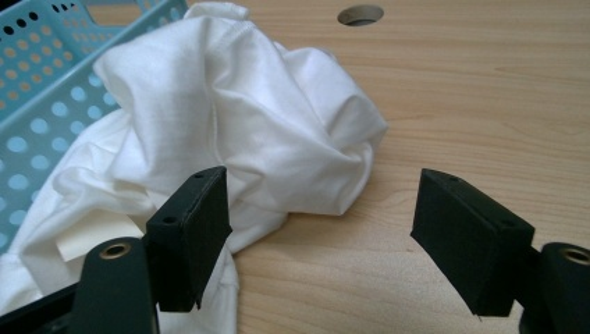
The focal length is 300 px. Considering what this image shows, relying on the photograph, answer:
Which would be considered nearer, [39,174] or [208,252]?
[208,252]

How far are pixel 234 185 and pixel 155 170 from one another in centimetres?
5.5

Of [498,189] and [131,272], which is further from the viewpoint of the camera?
[498,189]

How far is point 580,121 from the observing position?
7.54 inches

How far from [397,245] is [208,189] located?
0.12 meters

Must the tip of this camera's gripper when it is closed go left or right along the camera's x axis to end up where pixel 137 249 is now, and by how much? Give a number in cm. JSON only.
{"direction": "left", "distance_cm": 4.2}

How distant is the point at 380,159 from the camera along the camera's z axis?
203mm

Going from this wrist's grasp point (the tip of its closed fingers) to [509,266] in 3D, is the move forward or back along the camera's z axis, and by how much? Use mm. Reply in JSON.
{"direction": "back", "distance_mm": 46}

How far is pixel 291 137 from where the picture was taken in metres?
0.14

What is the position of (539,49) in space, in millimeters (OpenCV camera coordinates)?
(197, -95, 242)

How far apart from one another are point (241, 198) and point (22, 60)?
0.33 m

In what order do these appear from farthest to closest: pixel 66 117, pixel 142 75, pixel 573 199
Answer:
pixel 66 117 > pixel 573 199 > pixel 142 75

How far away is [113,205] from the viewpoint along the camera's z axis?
0.12m

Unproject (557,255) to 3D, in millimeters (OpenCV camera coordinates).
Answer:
(53, 18, 60)

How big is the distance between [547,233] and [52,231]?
0.23m

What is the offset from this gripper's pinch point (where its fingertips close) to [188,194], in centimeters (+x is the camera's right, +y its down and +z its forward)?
(-3.7, 0.1, -3.1)

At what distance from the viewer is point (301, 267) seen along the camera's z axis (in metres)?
0.17

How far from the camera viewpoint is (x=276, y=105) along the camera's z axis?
14.7cm

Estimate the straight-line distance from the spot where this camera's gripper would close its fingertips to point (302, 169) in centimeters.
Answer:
3.5

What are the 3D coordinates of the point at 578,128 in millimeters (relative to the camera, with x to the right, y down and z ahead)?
(178, -24, 189)

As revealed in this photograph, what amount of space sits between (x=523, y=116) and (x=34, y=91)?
46.2cm

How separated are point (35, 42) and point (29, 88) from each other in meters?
0.05

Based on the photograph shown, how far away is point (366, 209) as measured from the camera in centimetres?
18.1

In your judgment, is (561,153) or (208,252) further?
(561,153)

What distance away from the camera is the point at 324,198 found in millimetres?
157

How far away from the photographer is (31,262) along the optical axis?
12.9 cm

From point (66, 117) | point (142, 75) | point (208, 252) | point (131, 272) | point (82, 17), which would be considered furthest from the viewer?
point (82, 17)
